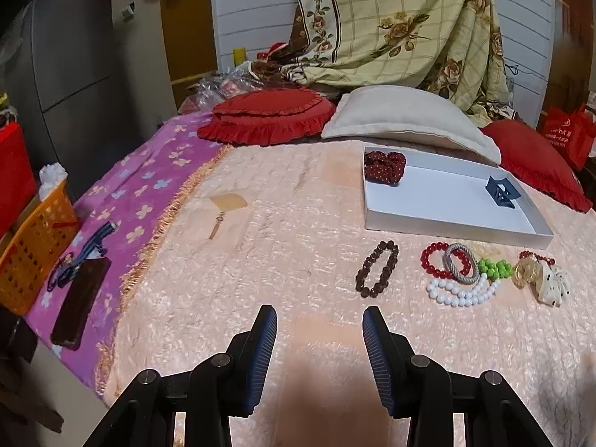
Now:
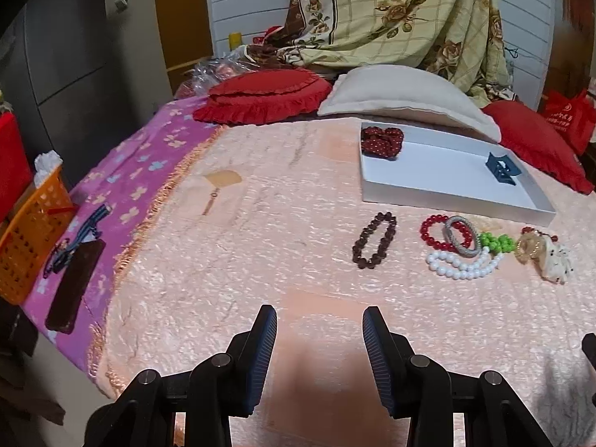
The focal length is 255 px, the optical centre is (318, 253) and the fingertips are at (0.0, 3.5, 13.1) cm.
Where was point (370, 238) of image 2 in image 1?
[373, 267]
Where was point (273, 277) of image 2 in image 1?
[279, 305]
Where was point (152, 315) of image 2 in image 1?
[161, 338]
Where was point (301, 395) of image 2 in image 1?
[305, 415]
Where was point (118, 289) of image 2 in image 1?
[126, 311]
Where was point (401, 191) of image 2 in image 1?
[403, 219]
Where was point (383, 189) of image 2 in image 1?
[386, 218]
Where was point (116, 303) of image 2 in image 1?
[124, 325]
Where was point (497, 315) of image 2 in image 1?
[493, 340]
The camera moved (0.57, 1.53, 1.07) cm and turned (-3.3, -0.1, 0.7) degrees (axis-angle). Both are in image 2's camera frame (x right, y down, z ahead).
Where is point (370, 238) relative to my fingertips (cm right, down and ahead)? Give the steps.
Same point in image 1: (373, 267)
Lens distortion: small
Without the rotation = (373, 267) rotated by (3.3, 0.1, -0.7) degrees = (373, 252)
Disparity in y = 252 − 238 = 14 px
Pixels from centre = 252 − 253 = -1 px
Depth = (focal length × move down − pixels from centre × move ahead) ÷ disparity = (255 × 1.53 − (-1) × 1.07) ÷ 14 = (390.15 − (-1.07)) ÷ 14 = 391.22 ÷ 14 = 27.9 cm
Right of the camera = (x − centre x) × depth ÷ focal length = (370 − 318) × 27.9 ÷ 255 = 5.7 cm
Down from the camera = (y − centre y) × depth ÷ focal length = (238 − 253) × 27.9 ÷ 255 = -1.6 cm
Offset = (right, down, depth) − fingertips = (5.7, -1.6, 27.9) − (0.0, 3.5, 13.1) = (5.7, -5.1, 14.8) cm
Is that point where the fingertips would close? no
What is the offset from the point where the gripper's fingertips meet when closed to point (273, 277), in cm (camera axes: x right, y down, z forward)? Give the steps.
Same point in image 1: (279, 305)
Lens distortion: too large to triangulate
Depth ≈ 25.1 cm
Right of the camera = (x − centre x) × depth ÷ focal length = (273 − 318) × 25.1 ÷ 255 = -4.4 cm
Down from the camera = (y − centre y) × depth ÷ focal length = (277 − 253) × 25.1 ÷ 255 = 2.4 cm
Offset = (right, down, depth) − fingertips = (-4.4, 2.4, 25.1) − (0.0, 3.5, 13.1) = (-4.4, -1.1, 12.0) cm
Is that point where the fingertips would close? no
